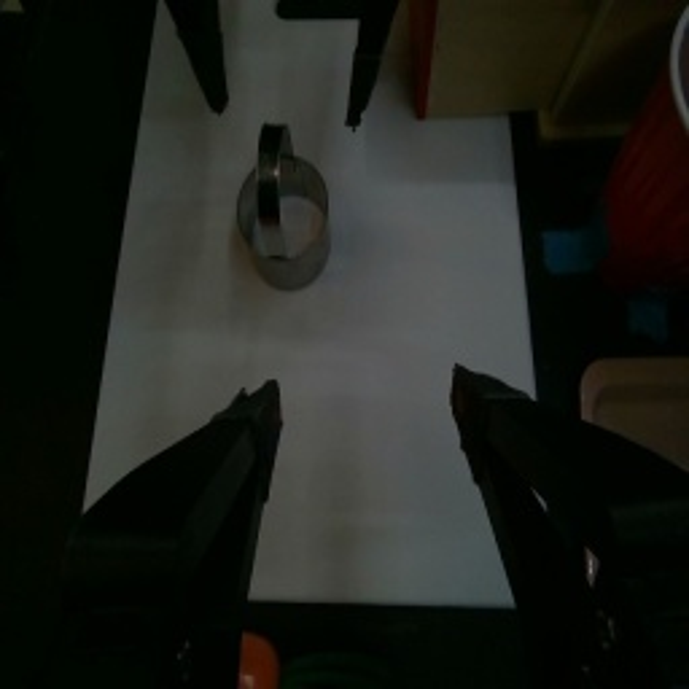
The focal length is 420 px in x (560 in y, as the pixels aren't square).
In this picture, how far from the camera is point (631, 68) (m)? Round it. approximately 0.25 m
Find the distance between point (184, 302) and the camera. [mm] approximately 271 mm
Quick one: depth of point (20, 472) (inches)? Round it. approximately 10 in
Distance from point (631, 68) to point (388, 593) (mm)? approximately 272 mm
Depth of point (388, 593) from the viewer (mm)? approximately 225 mm
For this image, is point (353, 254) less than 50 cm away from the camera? yes
